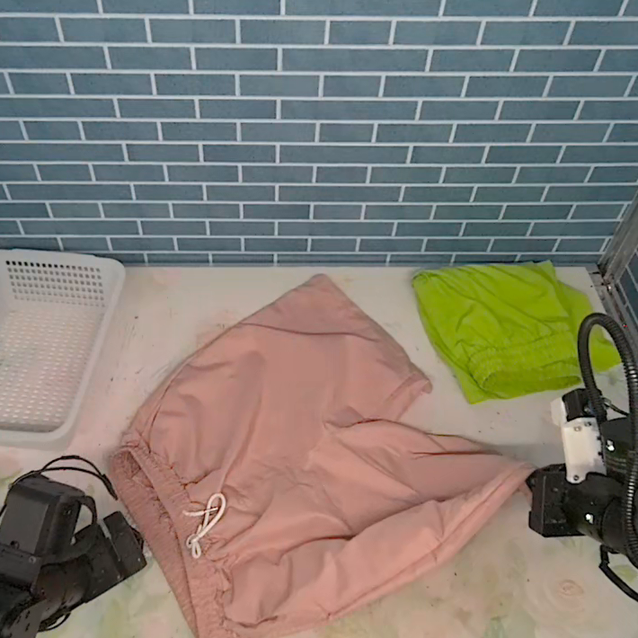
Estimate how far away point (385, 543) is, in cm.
80.8
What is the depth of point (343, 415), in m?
1.02
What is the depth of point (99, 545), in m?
0.68
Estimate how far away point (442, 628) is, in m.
0.83
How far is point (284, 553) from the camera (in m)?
0.87
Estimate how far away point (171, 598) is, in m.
0.86
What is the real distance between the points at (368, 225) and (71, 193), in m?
0.54
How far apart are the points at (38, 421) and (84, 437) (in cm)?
8.5
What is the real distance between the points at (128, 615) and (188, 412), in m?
0.29
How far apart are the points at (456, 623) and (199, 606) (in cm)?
32.6
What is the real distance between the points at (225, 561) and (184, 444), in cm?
19.0
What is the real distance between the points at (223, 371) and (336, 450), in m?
0.24
